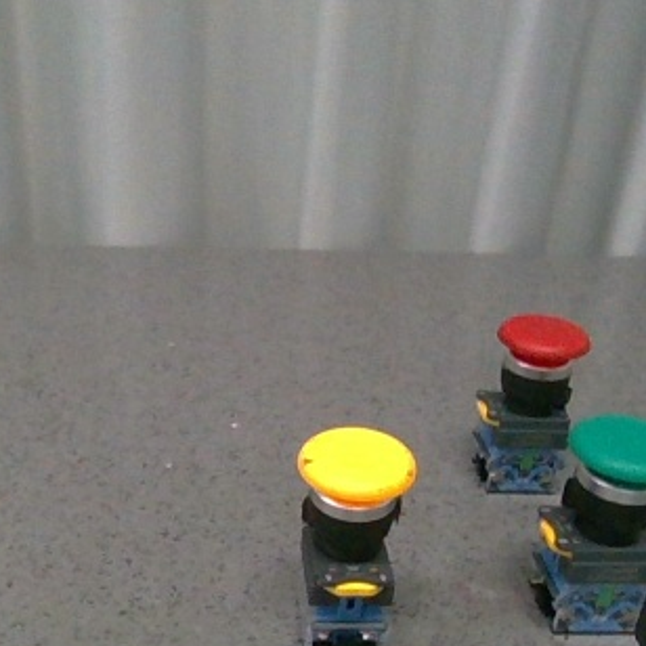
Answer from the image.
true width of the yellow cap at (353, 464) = 39 millimeters.
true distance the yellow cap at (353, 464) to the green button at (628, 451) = 93 millimeters.
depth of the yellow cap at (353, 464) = 276 millimeters.
